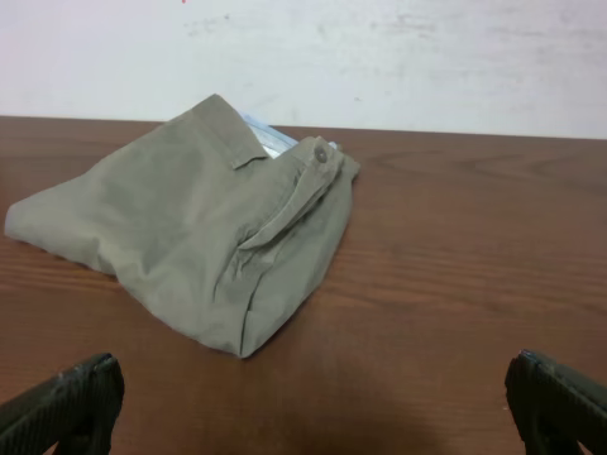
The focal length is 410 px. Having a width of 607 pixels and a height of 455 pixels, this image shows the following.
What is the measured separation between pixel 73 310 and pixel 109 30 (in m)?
0.406

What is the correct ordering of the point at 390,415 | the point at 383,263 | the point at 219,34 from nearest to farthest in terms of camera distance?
the point at 390,415 → the point at 383,263 → the point at 219,34

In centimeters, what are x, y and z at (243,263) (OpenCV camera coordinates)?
(-4.5, 2.7, 31.0)

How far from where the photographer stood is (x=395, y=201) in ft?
1.469

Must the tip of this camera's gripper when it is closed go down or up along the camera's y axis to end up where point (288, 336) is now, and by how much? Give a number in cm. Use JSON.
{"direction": "down", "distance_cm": 4.6}

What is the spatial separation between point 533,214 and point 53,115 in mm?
671

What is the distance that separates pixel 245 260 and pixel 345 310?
87 millimetres

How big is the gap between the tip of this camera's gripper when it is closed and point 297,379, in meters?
0.189

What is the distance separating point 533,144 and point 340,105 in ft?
0.912

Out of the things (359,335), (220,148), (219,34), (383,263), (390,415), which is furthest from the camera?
(219,34)

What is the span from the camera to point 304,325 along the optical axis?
1.012 ft

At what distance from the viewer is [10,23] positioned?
1.818 feet

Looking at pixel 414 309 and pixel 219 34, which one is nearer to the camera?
pixel 414 309

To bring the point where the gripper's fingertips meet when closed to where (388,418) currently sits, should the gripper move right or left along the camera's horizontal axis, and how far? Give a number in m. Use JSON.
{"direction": "right", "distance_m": 0.050}

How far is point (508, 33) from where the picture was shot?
51.5cm

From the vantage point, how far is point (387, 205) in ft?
1.446

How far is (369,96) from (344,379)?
1.386ft

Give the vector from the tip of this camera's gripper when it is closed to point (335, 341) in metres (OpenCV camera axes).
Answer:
(0.021, 0.049, 0.201)

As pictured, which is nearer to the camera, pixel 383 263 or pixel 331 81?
pixel 383 263

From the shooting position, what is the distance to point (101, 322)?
0.311 m

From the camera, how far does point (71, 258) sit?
0.340m

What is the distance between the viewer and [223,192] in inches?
15.75

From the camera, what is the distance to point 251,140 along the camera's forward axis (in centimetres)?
45.7

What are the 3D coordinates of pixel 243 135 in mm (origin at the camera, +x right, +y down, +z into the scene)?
(-67, -102, 462)

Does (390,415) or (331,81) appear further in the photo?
(331,81)

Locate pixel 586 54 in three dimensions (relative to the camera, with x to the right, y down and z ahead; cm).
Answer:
(37.2, -22.7, 52.2)

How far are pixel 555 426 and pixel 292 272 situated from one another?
0.248m
